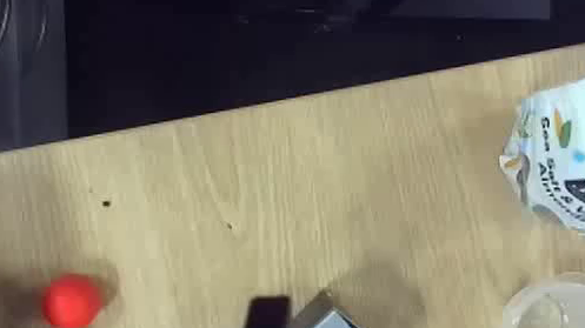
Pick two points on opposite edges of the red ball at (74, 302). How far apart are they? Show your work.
True size ≈ 3.9 cm
Edges: (44, 302), (102, 302)
Size in pixels = 102 − 44 = 58 px
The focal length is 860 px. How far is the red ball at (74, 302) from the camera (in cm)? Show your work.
Distance = focal length × true size ÷ size in pixels = 860 × 3.9 ÷ 58 = 57.8 cm
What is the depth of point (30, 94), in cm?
104.9
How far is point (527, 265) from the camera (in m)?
0.703
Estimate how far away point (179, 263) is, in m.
0.656
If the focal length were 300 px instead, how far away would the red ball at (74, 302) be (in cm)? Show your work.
Distance = focal length × true size ÷ size in pixels = 300 × 3.9 ÷ 58 = 20.2 cm
